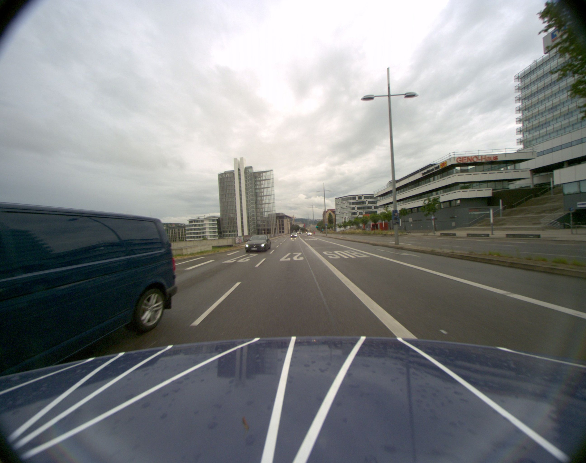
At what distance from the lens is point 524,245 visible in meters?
16.3

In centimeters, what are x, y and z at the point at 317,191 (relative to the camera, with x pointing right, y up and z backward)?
(625, 1157, -5610)

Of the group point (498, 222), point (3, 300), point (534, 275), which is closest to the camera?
point (3, 300)

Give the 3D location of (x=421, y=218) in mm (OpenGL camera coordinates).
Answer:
(41423, 4860, -66899)

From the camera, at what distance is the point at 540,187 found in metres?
46.4

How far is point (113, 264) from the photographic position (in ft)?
9.38

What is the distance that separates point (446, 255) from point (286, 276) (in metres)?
8.55

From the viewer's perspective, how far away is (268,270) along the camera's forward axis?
9169 millimetres

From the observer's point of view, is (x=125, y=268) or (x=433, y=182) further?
(x=433, y=182)

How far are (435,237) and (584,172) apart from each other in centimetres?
2320

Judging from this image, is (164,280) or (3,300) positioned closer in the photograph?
(3,300)

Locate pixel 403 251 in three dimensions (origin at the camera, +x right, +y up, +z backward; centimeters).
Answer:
(765, -122, -1441)

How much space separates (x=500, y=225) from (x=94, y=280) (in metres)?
56.9

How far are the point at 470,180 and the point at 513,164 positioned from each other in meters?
25.9

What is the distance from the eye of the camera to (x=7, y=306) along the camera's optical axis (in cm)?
176

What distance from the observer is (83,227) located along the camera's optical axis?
2591 millimetres

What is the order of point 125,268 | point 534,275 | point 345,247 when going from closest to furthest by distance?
point 125,268, point 534,275, point 345,247

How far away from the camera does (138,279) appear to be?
320 cm

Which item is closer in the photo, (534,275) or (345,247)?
(534,275)

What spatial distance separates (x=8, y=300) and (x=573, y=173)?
5378 centimetres

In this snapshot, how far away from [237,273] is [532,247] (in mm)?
20148

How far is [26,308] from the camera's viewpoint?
188 cm

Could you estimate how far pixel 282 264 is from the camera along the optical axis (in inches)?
416
